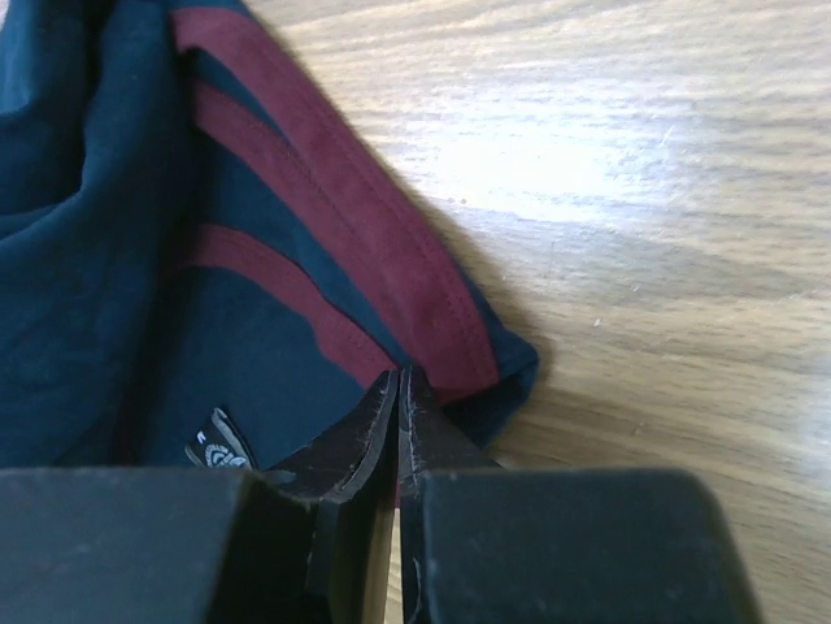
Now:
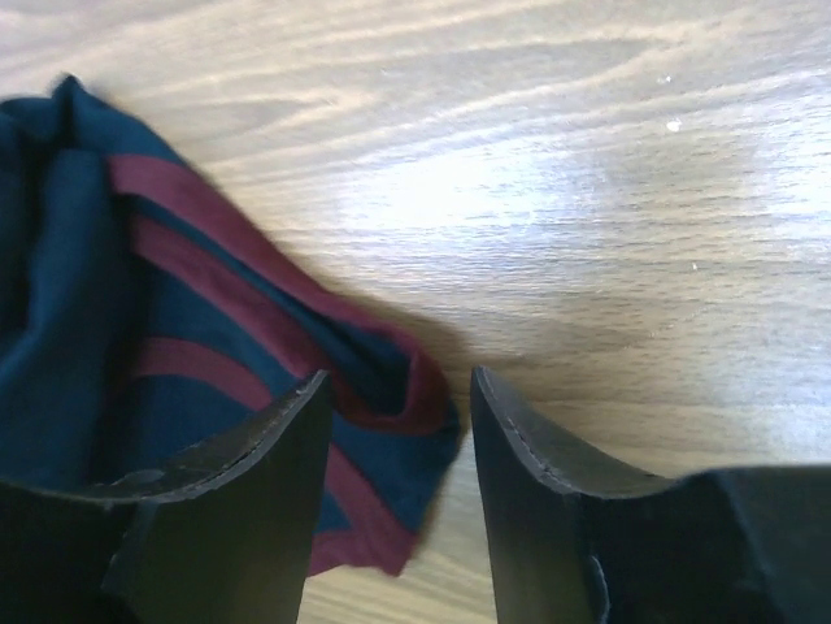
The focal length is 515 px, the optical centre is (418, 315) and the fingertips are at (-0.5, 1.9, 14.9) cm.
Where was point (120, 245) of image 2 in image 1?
[182, 117]
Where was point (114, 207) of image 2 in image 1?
[176, 70]
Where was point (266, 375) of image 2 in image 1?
[321, 276]
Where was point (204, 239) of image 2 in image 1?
[265, 113]
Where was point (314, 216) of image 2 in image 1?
[399, 95]
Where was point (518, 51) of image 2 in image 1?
out of view
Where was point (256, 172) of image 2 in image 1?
[338, 37]
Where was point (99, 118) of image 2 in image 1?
out of view
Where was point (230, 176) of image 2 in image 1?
[306, 40]
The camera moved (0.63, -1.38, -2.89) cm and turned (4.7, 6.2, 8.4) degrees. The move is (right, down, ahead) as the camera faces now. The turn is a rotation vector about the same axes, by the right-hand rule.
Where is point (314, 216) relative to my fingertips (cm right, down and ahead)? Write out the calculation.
Same point in image 1: (399, 95)
Lens distortion: small
Without the rotation = (399, 95) rotated by (-4.7, -6.2, -8.4) degrees = (316, 150)
Shift in y = 150 - 216 = -66 px
Pixels from centre = 150 - 315 = -165 px
Depth = (focal length * move down - pixels from centre * move ahead) / shift = (515 * (-1.38) - (-165) * (-2.89)) / (-66) = (-710.7 - 476.85) / (-66) = -1187.55 / (-66) = 18.0 cm
Right of the camera = (x - centre x) * depth / focal length = (314 - 418) * 18.0 / 515 = -3.6 cm
Down from the camera = (y - centre y) * depth / focal length = (216 - 315) * 18.0 / 515 = -3.5 cm
Offset = (right, down, depth) - fingertips = (-3.6, -3.5, 18.0) - (-0.5, 1.9, 14.9) = (-3.1, -5.4, 3.1) cm
Between the fingers? no
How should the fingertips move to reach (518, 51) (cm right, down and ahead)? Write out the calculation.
Same point in image 1: out of view, so can't triangulate
Depth: about 13.5 cm
Right of the camera = (x - centre x) * depth / focal length = (518 - 418) * 13.5 / 515 = 2.6 cm
Down from the camera = (y - centre y) * depth / focal length = (51 - 315) * 13.5 / 515 = -6.9 cm
Offset = (right, down, depth) - fingertips = (2.6, -6.9, 13.5) - (-0.5, 1.9, 14.9) = (3.1, -8.8, -1.4) cm
Between the fingers? no
